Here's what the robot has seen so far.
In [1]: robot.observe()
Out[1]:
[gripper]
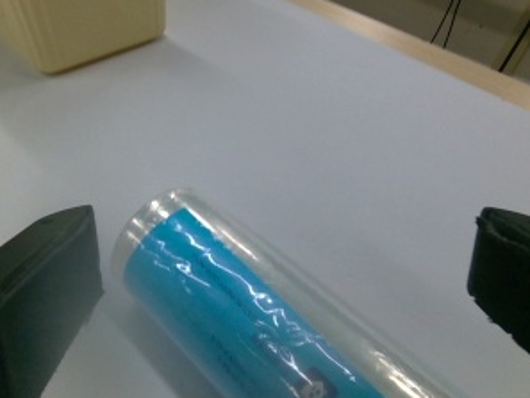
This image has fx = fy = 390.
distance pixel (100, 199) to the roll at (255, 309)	14.4 cm
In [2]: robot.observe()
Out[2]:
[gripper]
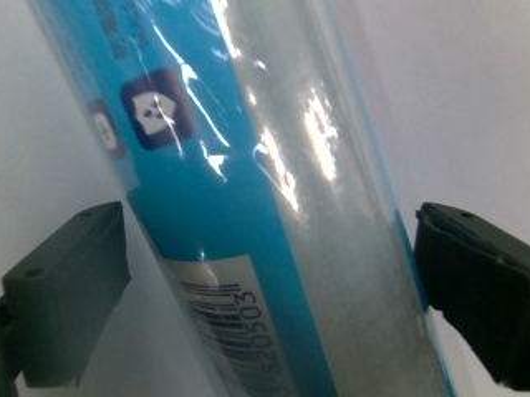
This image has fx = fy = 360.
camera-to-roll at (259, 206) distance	5.8 cm
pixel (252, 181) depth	5.7 cm
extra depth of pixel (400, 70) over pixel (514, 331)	5.3 cm
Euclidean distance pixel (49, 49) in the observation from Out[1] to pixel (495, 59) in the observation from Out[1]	147.1 cm
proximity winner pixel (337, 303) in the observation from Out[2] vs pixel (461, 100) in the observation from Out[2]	Pixel (337, 303) in the observation from Out[2]
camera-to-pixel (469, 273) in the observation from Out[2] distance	7.6 cm
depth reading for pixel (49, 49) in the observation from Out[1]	30.0 cm
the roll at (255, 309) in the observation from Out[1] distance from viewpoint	14.1 cm
